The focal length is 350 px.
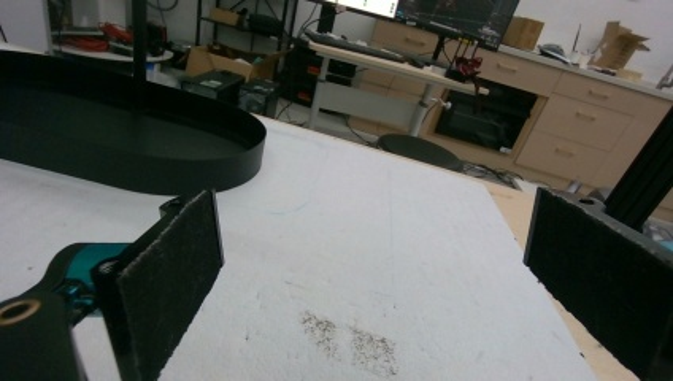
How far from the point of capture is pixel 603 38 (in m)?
2.460

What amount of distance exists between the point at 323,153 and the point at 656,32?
10.658ft

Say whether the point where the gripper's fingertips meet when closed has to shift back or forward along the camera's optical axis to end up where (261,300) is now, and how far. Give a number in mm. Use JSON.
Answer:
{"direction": "forward", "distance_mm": 72}

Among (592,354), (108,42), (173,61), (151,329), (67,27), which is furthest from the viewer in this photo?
(173,61)

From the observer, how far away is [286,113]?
2.554 metres

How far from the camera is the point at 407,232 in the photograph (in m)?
0.280

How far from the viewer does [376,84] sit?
247.7cm

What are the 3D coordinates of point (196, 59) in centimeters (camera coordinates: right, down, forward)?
(-98.5, -91.8, 241.6)

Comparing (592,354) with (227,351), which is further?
(592,354)

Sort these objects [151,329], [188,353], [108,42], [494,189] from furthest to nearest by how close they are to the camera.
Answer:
1. [108,42]
2. [494,189]
3. [188,353]
4. [151,329]

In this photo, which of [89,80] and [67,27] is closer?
[89,80]

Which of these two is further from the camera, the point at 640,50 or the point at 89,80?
the point at 640,50

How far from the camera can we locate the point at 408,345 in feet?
0.596

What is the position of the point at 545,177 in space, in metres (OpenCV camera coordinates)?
(1.542, -0.096, 2.530)

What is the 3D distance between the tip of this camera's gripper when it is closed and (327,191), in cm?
19.6

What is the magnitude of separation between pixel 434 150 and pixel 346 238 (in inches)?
43.25

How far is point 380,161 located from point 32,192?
1.028 ft

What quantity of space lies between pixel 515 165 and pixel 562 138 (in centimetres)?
35.1

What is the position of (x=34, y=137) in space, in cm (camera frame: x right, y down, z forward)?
(-19.9, -3.5, 22.5)

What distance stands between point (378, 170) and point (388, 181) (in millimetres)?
28

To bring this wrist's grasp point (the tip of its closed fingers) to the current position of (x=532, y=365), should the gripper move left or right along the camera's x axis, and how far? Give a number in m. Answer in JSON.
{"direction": "right", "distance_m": 0.100}

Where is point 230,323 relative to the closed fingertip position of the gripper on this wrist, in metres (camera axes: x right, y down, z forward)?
(-0.060, 0.058, 0.055)

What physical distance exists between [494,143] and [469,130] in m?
0.215

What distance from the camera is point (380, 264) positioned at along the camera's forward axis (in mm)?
236

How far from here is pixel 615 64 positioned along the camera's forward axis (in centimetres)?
244.0

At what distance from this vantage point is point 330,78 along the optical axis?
8.557 ft

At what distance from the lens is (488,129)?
2474 mm
